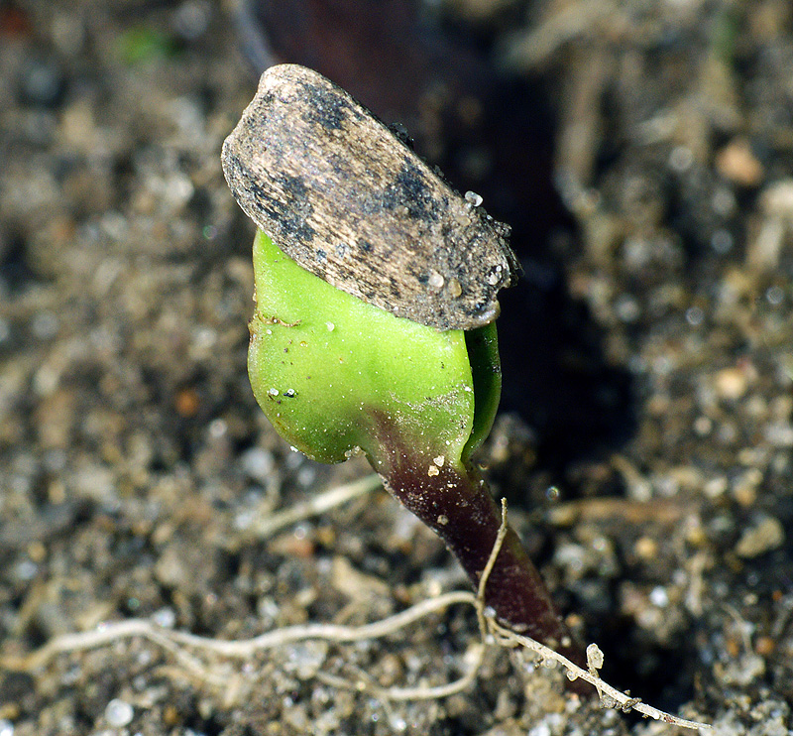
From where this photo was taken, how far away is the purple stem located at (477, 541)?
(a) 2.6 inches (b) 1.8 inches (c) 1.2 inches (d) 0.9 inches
(b) 1.8 inches
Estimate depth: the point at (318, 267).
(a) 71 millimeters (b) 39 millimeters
(b) 39 millimeters
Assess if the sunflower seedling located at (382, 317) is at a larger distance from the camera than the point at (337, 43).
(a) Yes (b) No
(b) No
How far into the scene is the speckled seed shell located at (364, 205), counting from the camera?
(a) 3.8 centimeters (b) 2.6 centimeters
(a) 3.8 centimeters
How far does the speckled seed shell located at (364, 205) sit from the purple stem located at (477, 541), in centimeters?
1.3 centimeters
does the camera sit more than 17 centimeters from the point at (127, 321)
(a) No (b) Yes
(a) No
